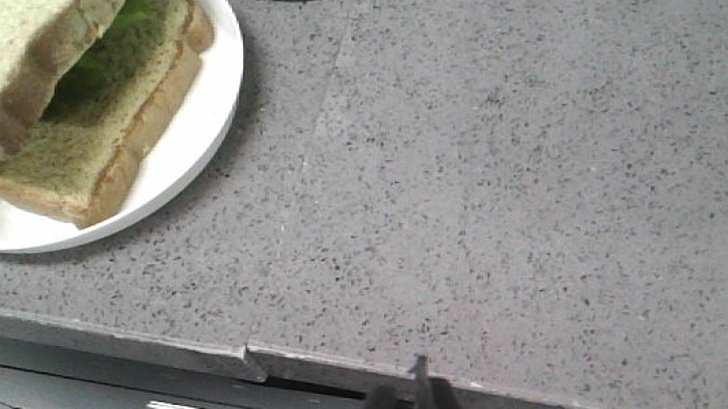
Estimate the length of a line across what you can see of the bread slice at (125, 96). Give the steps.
Actual span ≈ 12.6 cm
Endpoints: (31, 209), (198, 9)
Span in pixels = √((198 - 31)² + (209 - 9)²) = 261 px
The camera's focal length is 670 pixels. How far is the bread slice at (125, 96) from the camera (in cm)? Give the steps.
Distance from the camera = focal length · actual span / span in pixels = 670 · 12.6 / 261 = 32.3 cm
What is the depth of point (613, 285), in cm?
28.3
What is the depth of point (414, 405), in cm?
10.3
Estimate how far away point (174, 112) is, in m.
0.330
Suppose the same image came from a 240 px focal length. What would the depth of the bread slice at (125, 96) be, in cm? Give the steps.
Distance from the camera = focal length · actual span / span in pixels = 240 · 12.6 / 261 = 11.6 cm
